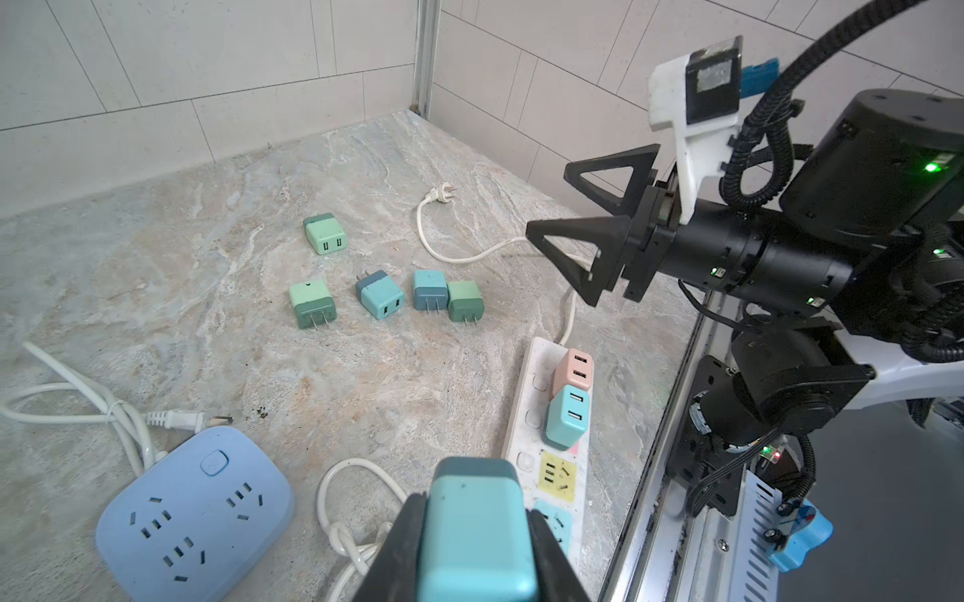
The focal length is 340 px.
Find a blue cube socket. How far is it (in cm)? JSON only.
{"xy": [477, 561], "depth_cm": 6.9}
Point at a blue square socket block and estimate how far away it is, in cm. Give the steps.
Pixel: (379, 293)
Edge pixels: (365, 278), (395, 312)
Apparent size = √((395 - 365)² + (312 - 278)²) = 45 px
Physical size ≈ 5.2 cm
Depth = focal length × physical size / apparent size = 340 × 5.2 / 45 = 39.3 cm
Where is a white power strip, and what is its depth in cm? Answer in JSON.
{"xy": [550, 469], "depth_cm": 31.2}
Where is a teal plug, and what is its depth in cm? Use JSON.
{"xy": [567, 423], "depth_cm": 29.2}
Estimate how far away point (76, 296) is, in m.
0.35
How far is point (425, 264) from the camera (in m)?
0.48
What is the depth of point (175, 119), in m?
0.48
